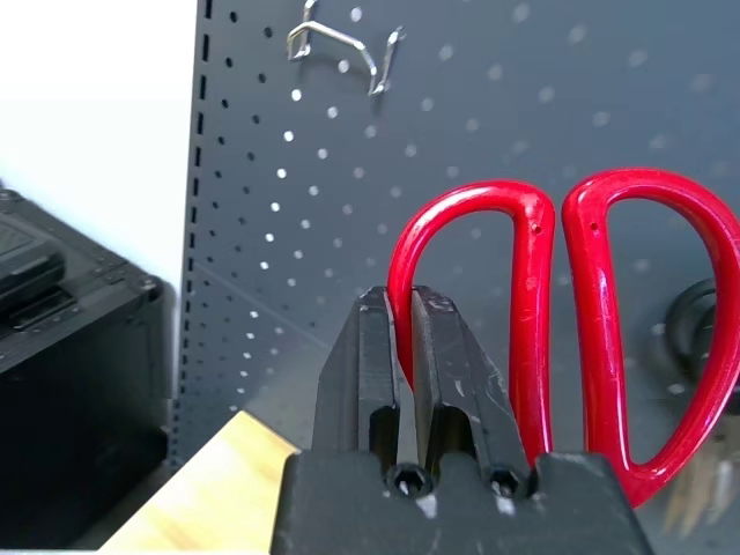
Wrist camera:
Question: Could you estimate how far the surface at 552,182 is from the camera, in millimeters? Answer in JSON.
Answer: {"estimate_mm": 206}

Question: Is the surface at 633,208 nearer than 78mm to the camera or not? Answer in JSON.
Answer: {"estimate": false}

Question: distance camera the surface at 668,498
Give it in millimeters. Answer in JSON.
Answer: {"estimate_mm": 233}

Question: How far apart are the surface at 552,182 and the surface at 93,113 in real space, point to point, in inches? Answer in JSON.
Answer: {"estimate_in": 20.9}

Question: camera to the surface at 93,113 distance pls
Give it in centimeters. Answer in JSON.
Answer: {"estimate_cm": 52.2}

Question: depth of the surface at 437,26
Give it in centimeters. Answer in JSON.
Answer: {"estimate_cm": 20.0}

